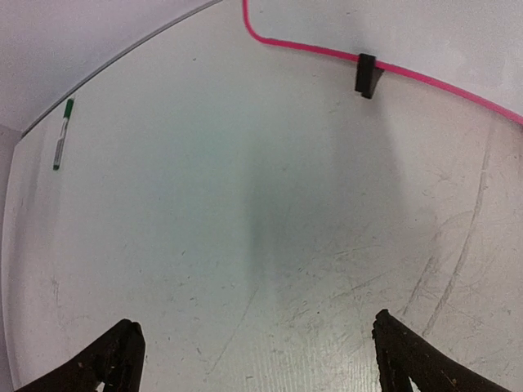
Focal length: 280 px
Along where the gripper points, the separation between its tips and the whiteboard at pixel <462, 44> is 0.112 meters.
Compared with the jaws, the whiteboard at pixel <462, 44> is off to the right.
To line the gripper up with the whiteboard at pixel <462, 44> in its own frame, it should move 0.143 meters right and 0.120 meters up.
